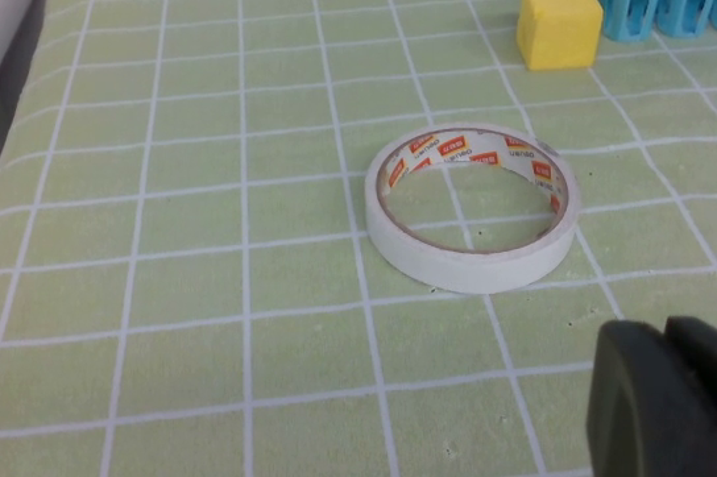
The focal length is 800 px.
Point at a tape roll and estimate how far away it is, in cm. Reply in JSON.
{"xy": [446, 268], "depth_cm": 33.6}
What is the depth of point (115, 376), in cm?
31.5
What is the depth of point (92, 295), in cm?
34.8
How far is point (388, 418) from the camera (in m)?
0.296
